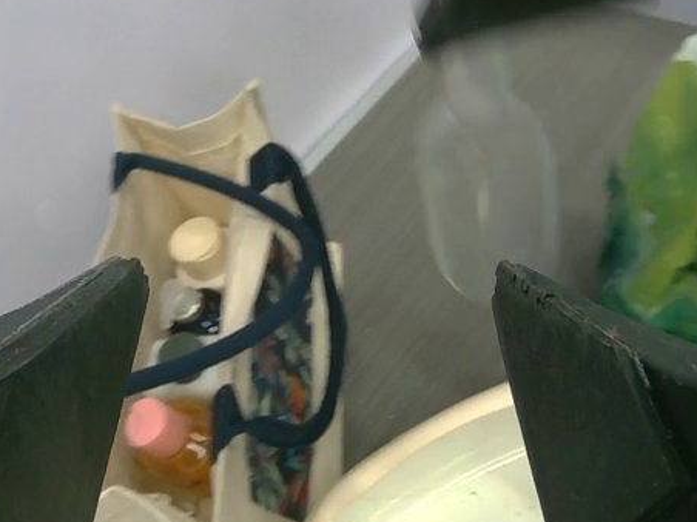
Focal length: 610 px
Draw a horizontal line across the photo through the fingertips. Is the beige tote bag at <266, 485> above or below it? The beige tote bag at <266, 485> appears below the fingertips in the photo.
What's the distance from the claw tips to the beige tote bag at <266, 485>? Estimated at 335mm.
